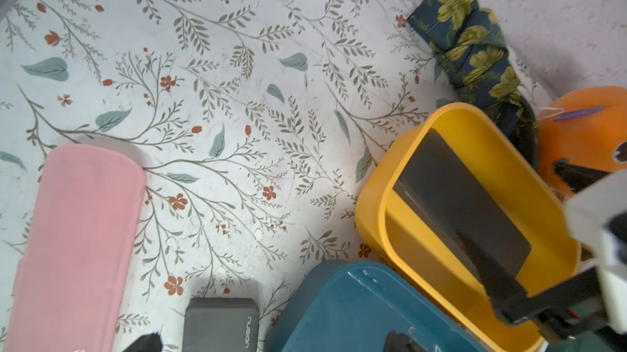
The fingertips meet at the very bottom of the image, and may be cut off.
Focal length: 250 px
- After a 0.13 m push forward along its pointing axis, is the end effector still shy of the floral table cover at [259, 91]?
1) Yes
2) No
- 1
- How far forward along the approach axis does the pink case at [71, 276] sit relative to the gripper's fingertips?
1) 0.097 m
2) 0.170 m
3) 0.297 m
4) 0.518 m
- 1
- Work out how much the end effector should move sideways and vertically to point at the floral table cover at [259, 91].
1) 0.022 m to the left, 0.072 m up
2) 0.022 m to the left, 0.072 m down
3) 0.022 m to the right, 0.072 m down
4) 0.022 m to the right, 0.072 m up
- 1
- How far do I need to slide sideways to line up with the pink case at [71, 276]?
1) 0.172 m to the left
2) 0.172 m to the right
- 1
